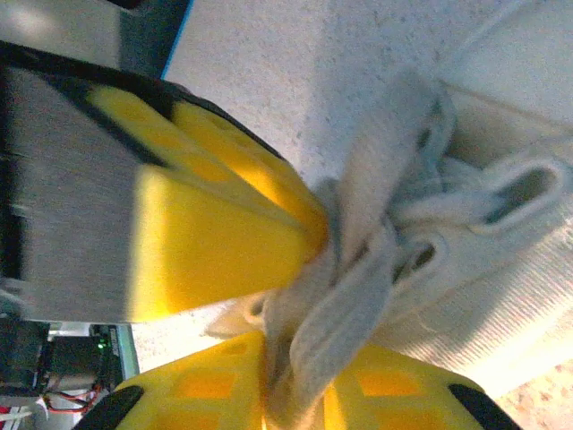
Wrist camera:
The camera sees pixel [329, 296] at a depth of 8.9 cm.
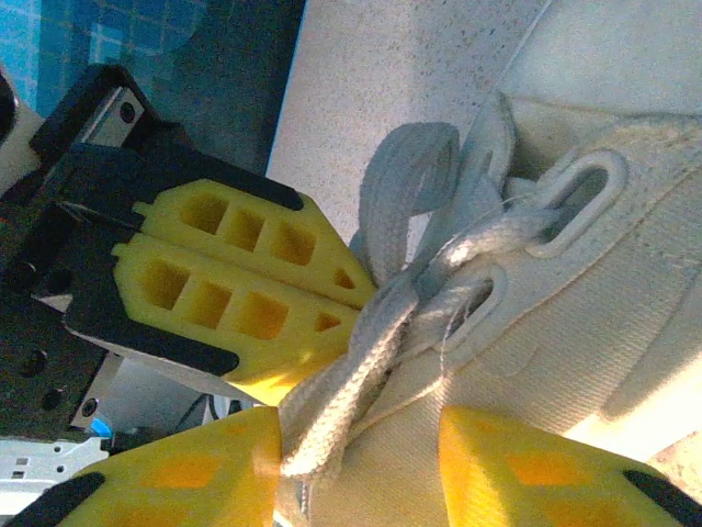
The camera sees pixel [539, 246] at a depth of 8.7 cm.
